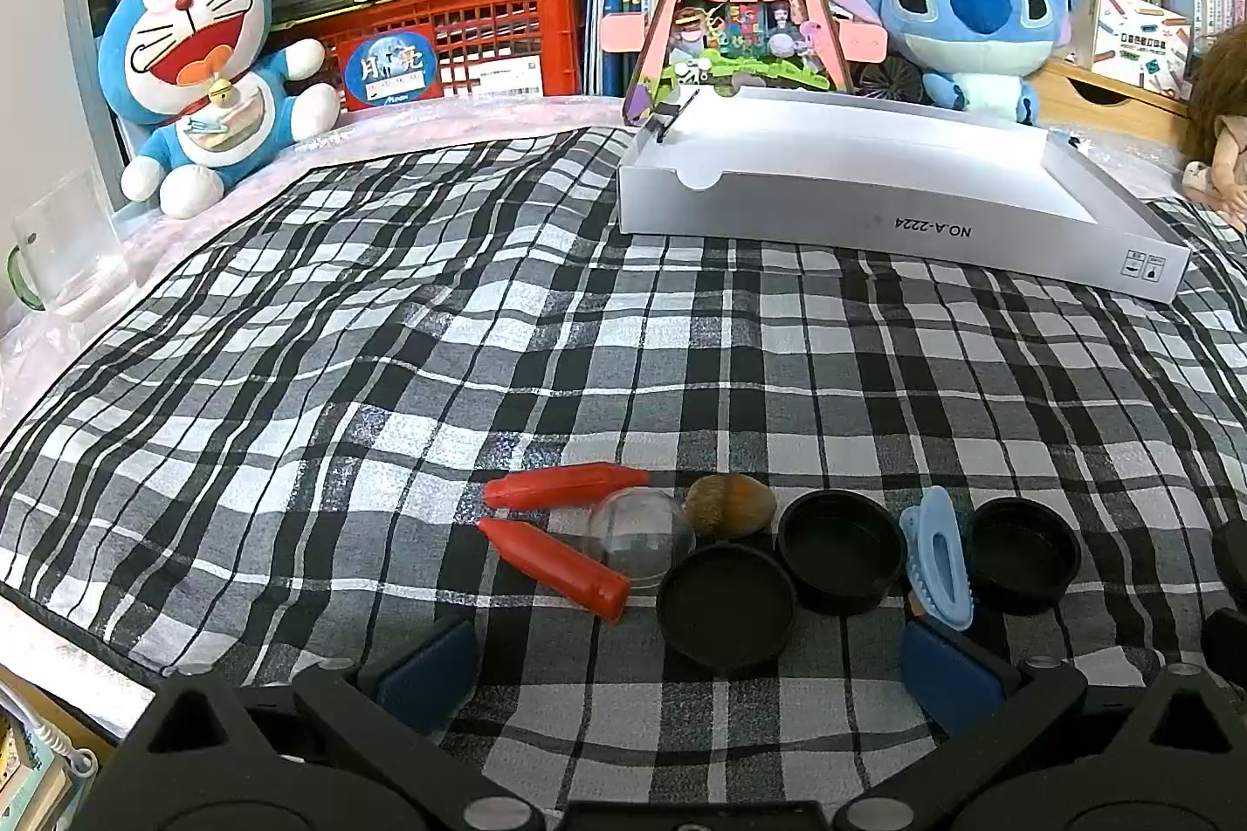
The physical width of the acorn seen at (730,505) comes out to 0.025 m.
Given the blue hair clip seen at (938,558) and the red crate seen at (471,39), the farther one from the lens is the red crate.
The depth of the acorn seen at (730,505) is 0.169 m.
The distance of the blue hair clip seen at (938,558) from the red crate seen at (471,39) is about 0.596 m.
